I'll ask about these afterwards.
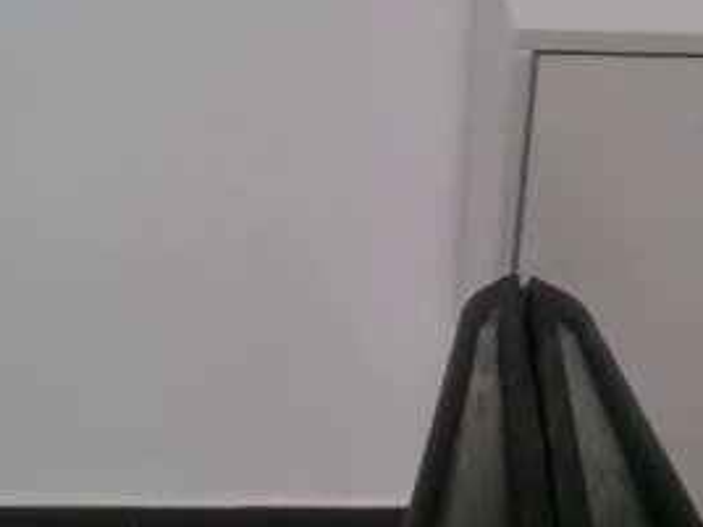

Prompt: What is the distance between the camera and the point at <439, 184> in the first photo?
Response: 85.2 cm

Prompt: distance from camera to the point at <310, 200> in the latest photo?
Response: 87.4 cm

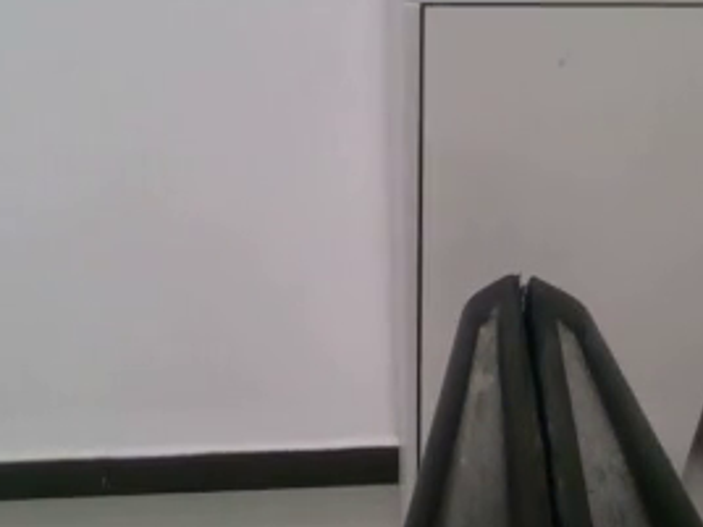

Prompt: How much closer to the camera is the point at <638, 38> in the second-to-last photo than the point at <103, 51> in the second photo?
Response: 51.1 cm

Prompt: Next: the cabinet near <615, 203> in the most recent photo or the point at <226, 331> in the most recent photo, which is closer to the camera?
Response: The cabinet near <615, 203> in the most recent photo

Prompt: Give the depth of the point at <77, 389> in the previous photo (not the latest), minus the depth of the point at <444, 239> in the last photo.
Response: 39.2 cm

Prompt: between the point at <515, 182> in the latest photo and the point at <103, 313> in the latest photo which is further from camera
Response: The point at <103, 313> in the latest photo

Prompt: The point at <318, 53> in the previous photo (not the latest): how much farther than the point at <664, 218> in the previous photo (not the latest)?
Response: 30.3 cm

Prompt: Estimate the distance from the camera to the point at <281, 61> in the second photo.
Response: 93.1 cm

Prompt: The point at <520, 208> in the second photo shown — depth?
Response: 65.4 cm

